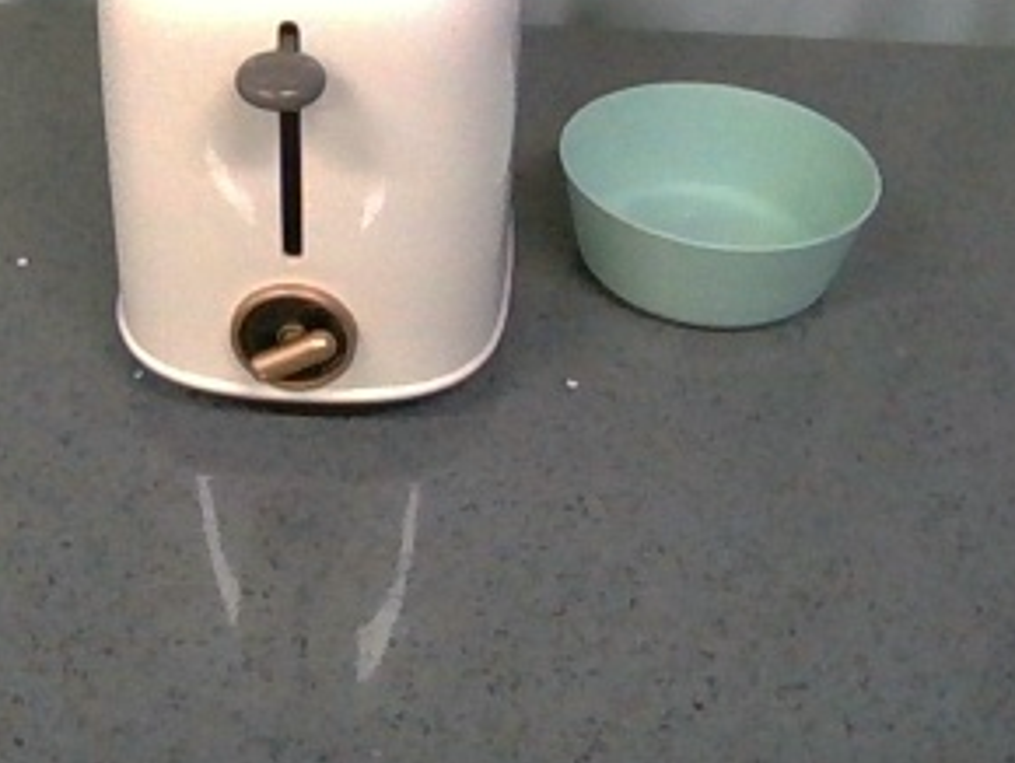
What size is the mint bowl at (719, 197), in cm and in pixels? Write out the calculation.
Physical size ≈ 11.3 cm
Edges: (572, 204), (876, 204)
Size in the image = 876 − 572 = 304 px
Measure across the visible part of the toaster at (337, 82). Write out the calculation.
Physical size ≈ 12.0 cm
Edges: (103, 82), (512, 82)
Size in the image = 512 − 103 = 409 px
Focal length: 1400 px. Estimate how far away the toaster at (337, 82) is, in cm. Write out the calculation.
Depth = focal length × physical size ÷ size in the image = 1400 × 12.0 ÷ 409 = 41.1 cm
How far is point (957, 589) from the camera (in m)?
0.411
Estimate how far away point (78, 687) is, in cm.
37.5
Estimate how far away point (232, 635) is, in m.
0.391
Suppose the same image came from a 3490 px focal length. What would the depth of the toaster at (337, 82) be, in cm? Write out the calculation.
Depth = focal length × physical size ÷ size in the image = 3490 × 12.0 ÷ 409 = 102.4 cm
